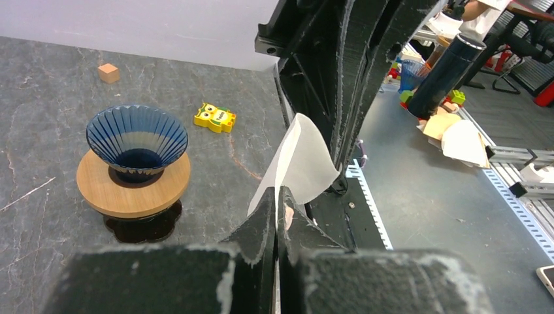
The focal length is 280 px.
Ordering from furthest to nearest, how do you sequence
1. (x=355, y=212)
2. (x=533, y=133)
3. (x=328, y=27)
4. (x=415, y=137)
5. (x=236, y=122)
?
(x=533, y=133)
(x=415, y=137)
(x=236, y=122)
(x=355, y=212)
(x=328, y=27)

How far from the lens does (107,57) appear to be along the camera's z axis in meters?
0.60

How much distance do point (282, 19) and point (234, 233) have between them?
0.14 m

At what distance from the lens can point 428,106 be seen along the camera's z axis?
2.369ft

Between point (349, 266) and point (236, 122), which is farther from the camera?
point (236, 122)

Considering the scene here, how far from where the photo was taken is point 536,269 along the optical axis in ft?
1.65

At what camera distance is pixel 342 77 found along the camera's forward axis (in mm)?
147

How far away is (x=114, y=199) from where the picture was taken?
0.970 ft

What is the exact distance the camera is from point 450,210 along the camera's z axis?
0.55m

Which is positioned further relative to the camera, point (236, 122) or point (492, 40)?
point (492, 40)

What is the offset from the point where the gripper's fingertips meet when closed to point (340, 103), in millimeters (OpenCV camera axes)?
(34, -48, 3)

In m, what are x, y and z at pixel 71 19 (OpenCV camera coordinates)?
(-0.442, -0.292, 0.590)

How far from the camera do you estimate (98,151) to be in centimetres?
27.0

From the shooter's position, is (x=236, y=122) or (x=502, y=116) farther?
(x=502, y=116)

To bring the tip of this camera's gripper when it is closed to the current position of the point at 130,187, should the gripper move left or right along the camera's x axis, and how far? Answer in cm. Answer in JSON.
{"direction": "left", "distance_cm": 16.4}

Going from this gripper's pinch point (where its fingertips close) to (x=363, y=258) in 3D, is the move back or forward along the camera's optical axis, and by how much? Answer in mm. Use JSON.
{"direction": "back", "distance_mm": 116}

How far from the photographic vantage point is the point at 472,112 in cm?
261.2

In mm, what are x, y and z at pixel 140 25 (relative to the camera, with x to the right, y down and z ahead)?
(-313, -293, 620)

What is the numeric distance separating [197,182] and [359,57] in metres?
0.36

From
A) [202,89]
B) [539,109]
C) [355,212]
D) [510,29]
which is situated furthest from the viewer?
[539,109]

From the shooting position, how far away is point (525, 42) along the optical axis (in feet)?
9.61

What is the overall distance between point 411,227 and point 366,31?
442 millimetres

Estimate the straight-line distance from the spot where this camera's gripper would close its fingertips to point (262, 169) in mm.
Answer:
353

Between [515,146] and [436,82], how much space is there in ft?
7.68

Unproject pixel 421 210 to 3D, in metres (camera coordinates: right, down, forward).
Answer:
(0.262, 0.099, 0.528)

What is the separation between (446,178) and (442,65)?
270 millimetres

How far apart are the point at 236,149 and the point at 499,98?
3.55 meters
